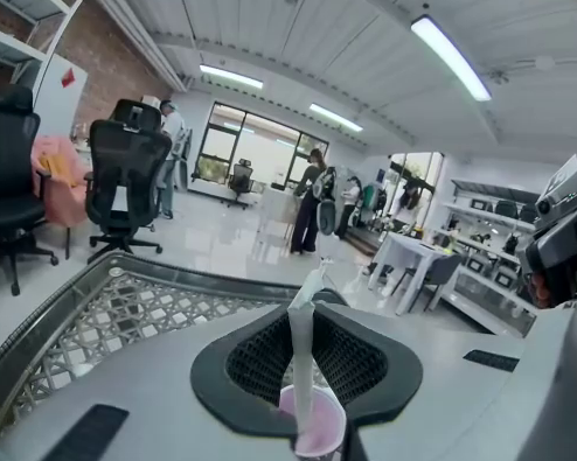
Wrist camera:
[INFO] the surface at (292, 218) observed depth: 2.54m
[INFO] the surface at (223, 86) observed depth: 3.51m
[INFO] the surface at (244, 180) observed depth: 4.23m
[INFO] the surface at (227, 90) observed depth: 3.60m
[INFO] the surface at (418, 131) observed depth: 2.84m
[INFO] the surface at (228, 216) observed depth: 3.34m
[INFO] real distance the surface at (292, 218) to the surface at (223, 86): 3.92m
